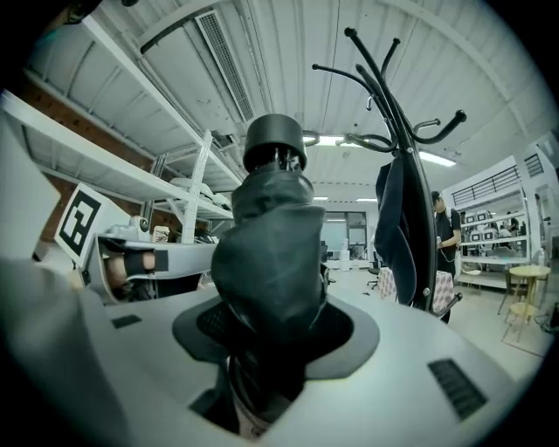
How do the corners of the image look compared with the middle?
The corners are dark, while the middle is brightly lit.

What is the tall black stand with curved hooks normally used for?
Hanging coats and clothes

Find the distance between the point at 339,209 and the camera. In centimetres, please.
465 centimetres

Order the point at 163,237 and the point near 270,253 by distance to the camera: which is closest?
the point near 270,253

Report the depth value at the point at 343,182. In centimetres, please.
353 centimetres

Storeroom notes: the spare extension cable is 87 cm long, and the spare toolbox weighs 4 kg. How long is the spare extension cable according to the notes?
The spare extension cable is 87 cm long.

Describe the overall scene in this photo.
This is a wide, fisheye view of a bright indoor workspace with white shelving and a pale ceiling. A dark, covered device with a black cylindrical top stands in the middle, with a black stand with curved hooks to its right. A person in dark clothing stands in the background on the right.

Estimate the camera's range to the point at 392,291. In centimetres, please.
121 centimetres

